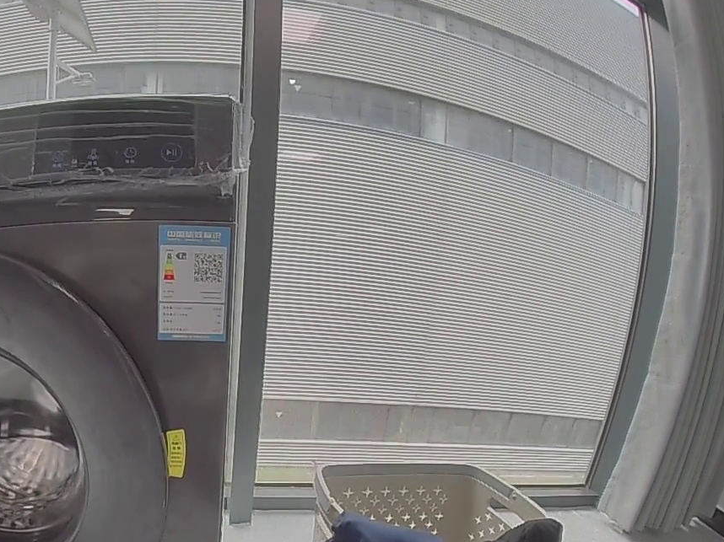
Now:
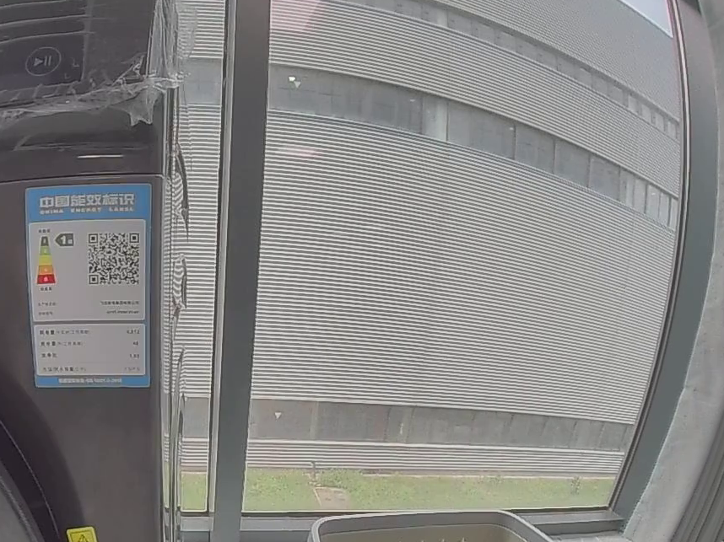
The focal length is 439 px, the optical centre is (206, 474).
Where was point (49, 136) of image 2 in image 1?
[174, 197]
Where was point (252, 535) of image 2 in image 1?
[264, 501]
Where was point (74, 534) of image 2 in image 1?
[171, 435]
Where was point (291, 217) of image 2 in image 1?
[297, 220]
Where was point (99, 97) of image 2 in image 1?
[205, 178]
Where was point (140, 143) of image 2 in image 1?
[226, 204]
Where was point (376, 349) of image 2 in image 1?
[370, 341]
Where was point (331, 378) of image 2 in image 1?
[331, 365]
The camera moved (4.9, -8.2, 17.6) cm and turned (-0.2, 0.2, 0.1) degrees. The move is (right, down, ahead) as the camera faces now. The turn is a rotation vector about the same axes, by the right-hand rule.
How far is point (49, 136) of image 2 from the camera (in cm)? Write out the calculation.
Same point in image 1: (174, 197)
Lens distortion: too large to triangulate
Estimated depth ≈ 17.9 cm
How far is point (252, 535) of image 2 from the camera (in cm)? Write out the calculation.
Same point in image 1: (264, 501)
Lens distortion: small
Corrected for the turn = (264, 501) rotated by (0.2, -0.2, -0.1) degrees = (262, 499)
Disparity in y = 499 − 535 = -36 px
Pixels from centre = 499 − 474 = 25 px
Depth = (focal length × move down − pixels from centre × move ahead) / disparity = (439 × (-8.2) − 25 × 17.6) / (-36) = (-3599.8 − 440) / (-36) = -4039.8 / (-36) = 112.2 cm
